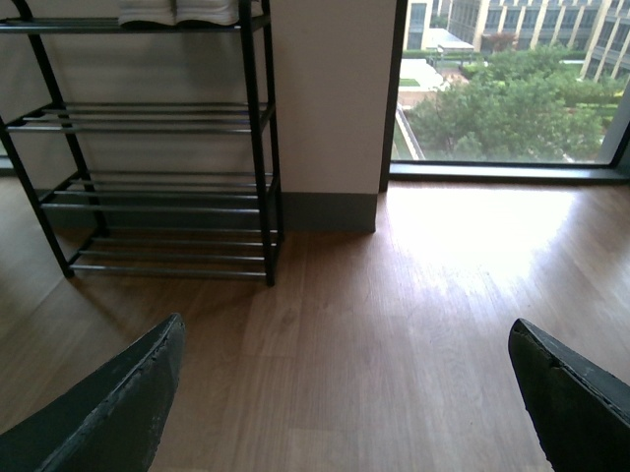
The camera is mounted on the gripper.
Identify whichever of the point at (450, 296) and the point at (498, 229) lies farther from the camera. That would be the point at (498, 229).
Give the depth of the point at (606, 340) relative to the camera. Answer in centimeters. No need to be exact. Roughly 74 centimetres from the viewpoint.
Check: the point at (486, 337) nearer than 120 centimetres to camera? yes
Is the point at (421, 131) at a shallower depth than the point at (436, 253)? no
